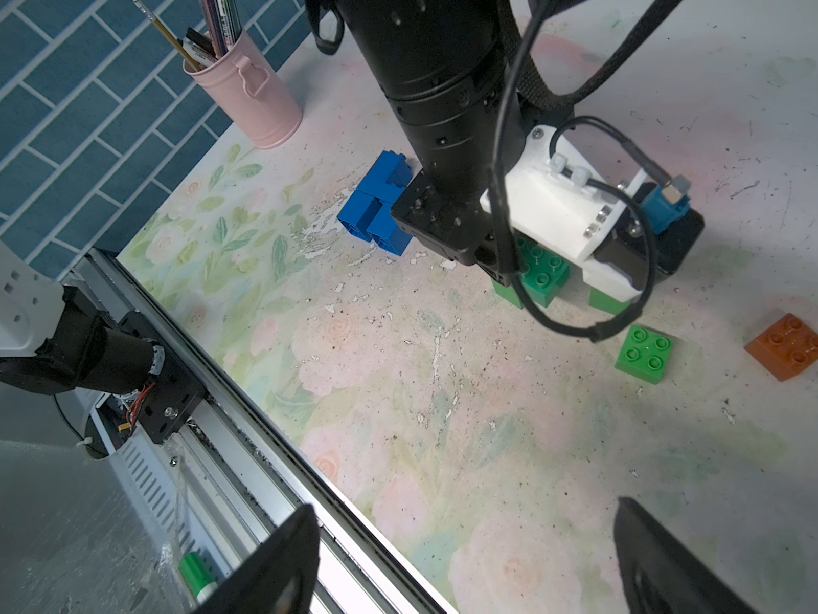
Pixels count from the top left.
Pushing it away from the image centre, which direction does the green square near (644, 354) go: left or right?
=> Right
If this photo were mirrored top-to-bottom, would the orange square brick near (788, 348) appear on the right or left of the green square?
=> Right
